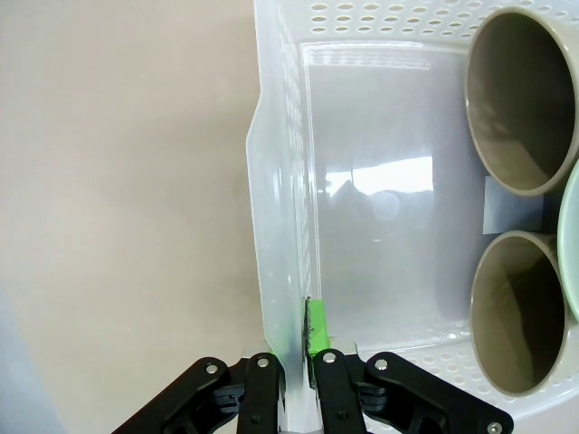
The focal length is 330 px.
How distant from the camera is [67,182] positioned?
190mm

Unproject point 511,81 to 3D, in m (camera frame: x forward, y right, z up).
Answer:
(0.146, 0.134, 0.083)

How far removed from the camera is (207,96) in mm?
180

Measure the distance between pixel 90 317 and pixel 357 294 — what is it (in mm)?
193

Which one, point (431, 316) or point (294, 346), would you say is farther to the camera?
point (431, 316)

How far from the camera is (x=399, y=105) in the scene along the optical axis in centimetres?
18.0

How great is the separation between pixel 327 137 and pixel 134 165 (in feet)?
0.393

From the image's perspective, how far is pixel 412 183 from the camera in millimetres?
190

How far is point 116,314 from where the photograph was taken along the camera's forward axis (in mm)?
206

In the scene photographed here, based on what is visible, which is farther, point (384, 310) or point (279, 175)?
point (384, 310)

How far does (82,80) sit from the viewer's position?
0.579 ft

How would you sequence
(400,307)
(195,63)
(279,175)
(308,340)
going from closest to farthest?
(279,175), (308,340), (195,63), (400,307)

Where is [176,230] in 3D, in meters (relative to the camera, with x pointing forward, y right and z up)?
(0.195, -0.065, -0.004)

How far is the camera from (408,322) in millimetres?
209

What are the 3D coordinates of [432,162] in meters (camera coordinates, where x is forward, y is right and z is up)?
(0.187, 0.093, 0.038)

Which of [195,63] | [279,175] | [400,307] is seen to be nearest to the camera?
[279,175]

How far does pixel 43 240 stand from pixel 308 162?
0.198 metres

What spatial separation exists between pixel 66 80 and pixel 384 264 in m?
0.248

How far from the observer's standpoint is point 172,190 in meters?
0.191

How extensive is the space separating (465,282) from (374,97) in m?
0.138

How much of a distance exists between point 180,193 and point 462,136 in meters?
0.181

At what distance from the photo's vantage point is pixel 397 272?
0.201m
